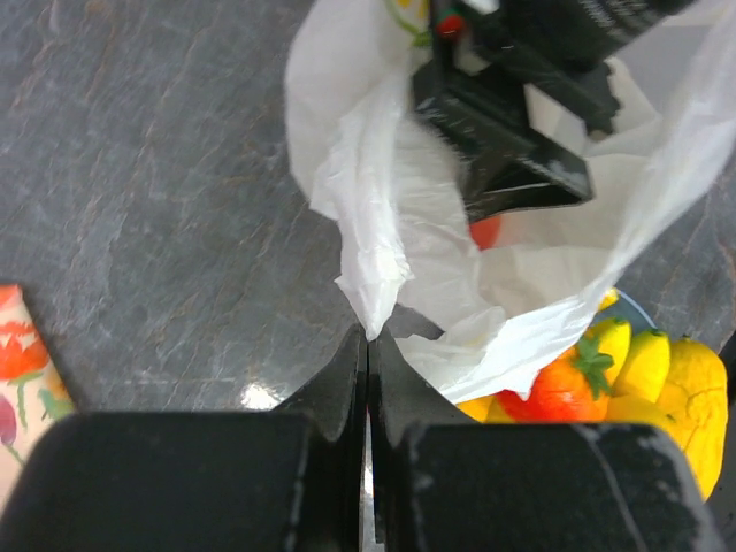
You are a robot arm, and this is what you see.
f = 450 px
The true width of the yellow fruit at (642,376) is three centimetres.
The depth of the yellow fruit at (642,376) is thirty-one centimetres.
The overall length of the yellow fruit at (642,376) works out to five centimetres.
